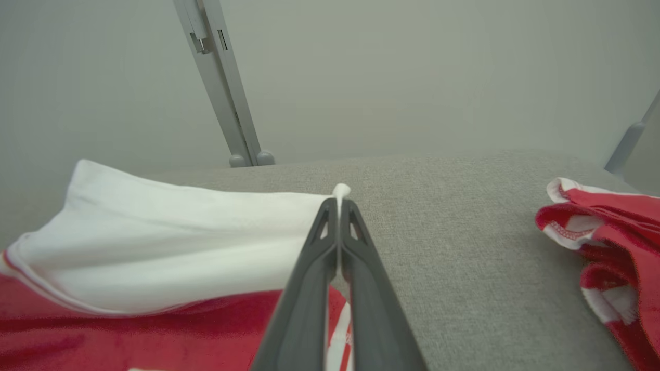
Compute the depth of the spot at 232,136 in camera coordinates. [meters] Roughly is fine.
Maybe 0.61 meters.

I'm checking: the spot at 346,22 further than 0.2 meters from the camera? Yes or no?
yes

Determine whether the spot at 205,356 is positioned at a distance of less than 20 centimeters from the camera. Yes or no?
yes

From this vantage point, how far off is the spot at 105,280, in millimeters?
Approximately 109 millimeters.

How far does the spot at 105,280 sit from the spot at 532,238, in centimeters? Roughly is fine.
Somewhere around 27 centimeters.

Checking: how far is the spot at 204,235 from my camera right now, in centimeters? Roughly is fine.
About 11 centimeters.

